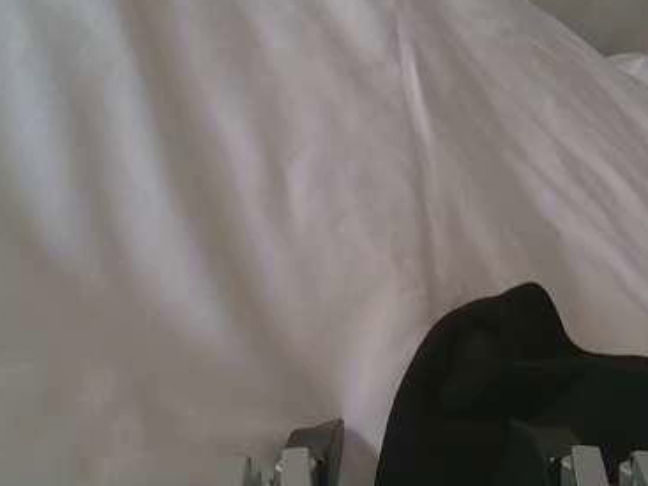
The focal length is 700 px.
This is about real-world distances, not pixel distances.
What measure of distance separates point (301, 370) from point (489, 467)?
0.06 meters

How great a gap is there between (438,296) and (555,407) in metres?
0.07

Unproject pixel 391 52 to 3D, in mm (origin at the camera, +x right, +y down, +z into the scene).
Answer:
(46, -129, 477)

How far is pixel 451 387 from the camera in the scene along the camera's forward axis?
214 millimetres

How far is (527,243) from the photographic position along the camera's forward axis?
365 millimetres

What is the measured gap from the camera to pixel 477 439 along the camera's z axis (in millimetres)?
198

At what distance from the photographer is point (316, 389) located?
0.20 m

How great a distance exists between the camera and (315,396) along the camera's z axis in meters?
0.20

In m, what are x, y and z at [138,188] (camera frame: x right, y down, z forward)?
(-0.060, -0.018, 0.234)

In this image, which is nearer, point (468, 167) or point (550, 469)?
point (550, 469)

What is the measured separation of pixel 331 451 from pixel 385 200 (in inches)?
6.39

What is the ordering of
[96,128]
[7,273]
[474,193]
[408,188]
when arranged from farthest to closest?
1. [474,193]
2. [408,188]
3. [96,128]
4. [7,273]

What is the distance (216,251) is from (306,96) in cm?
15.0

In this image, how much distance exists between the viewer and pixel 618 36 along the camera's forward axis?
3331 millimetres

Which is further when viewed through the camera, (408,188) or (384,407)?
(408,188)

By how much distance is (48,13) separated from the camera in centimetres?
28.8

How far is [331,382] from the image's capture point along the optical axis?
0.686 feet

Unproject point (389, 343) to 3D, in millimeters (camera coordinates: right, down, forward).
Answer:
(22, 34, 233)

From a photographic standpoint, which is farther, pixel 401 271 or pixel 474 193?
pixel 474 193

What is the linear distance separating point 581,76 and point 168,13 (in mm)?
653

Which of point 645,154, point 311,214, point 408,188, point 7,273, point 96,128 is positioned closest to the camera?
point 7,273

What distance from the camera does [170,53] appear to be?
321 mm
